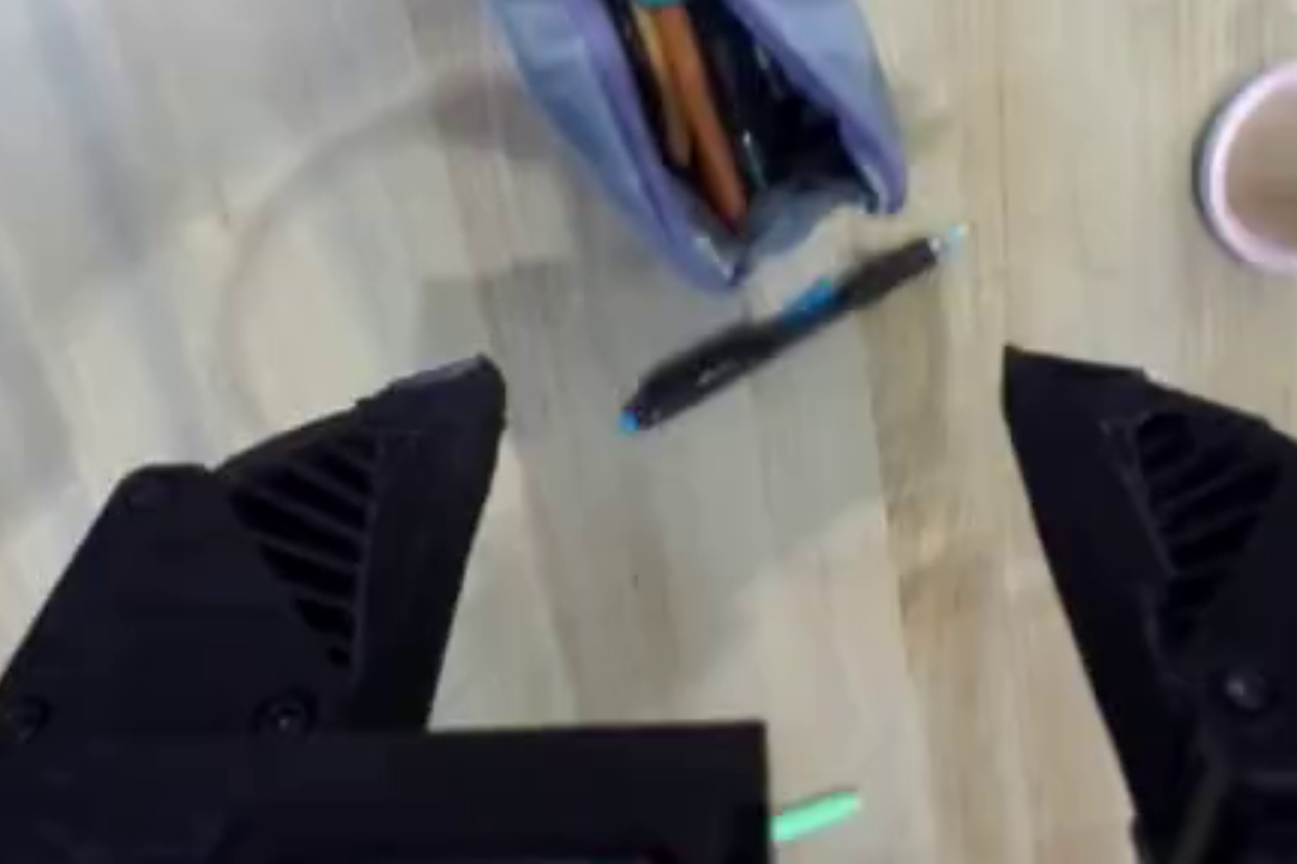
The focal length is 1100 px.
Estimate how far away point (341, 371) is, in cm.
38.8
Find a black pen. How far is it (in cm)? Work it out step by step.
Position in the image: (750, 341)
Opposite edges: (620, 418), (957, 226)
Size in pixels = √((957 − 620)² + (418 − 226)²) = 388 px
Actual size ≈ 14.5 cm
Distance from the camera = focal length × actual size ÷ size in pixels = 1100 × 14.5 ÷ 388 = 41.1 cm
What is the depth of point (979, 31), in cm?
39.8
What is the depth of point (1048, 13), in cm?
40.1
